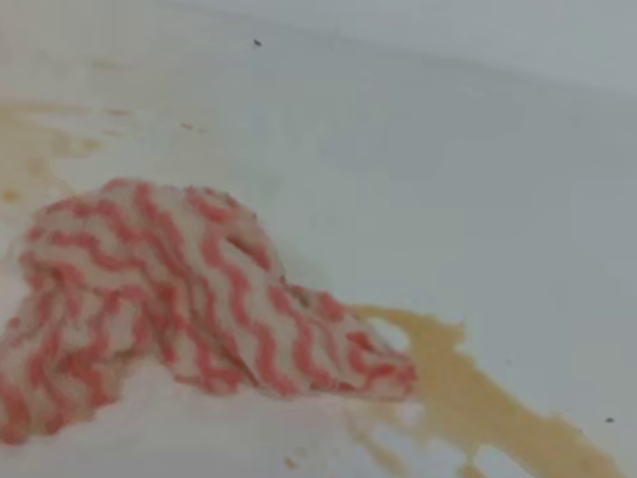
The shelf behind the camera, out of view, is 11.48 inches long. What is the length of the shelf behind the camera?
11.48 inches

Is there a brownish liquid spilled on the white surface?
Yes

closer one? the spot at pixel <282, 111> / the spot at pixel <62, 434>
the spot at pixel <62, 434>

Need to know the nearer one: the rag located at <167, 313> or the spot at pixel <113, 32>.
the rag located at <167, 313>

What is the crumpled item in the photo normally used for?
Wiping up spills

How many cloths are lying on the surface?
One

